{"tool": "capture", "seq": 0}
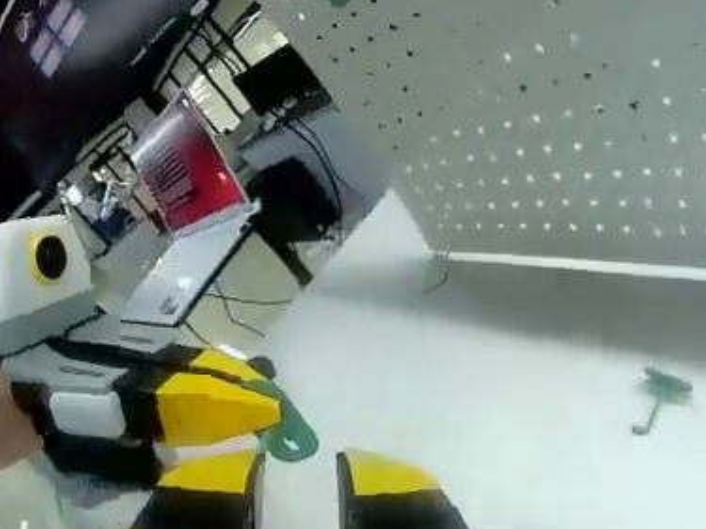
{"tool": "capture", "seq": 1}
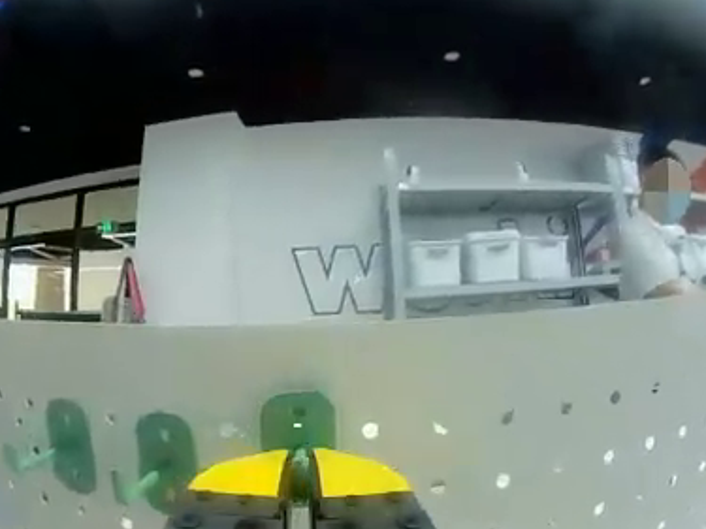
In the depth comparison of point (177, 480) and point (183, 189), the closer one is point (177, 480).
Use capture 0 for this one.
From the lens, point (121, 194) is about 402.3cm away.
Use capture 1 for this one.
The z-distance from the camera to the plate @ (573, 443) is 13.0cm.
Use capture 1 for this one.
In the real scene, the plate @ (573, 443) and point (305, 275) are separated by 254.7cm, point to point.
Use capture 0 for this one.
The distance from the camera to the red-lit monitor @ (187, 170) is 70.0cm.
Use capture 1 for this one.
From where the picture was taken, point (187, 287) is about 243.2cm away.
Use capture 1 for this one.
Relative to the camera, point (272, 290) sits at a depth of 262.0cm.
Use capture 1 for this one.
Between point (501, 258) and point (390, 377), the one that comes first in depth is point (390, 377).
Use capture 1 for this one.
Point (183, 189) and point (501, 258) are 209.2cm apart.
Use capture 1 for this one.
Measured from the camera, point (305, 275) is 264.5cm away.
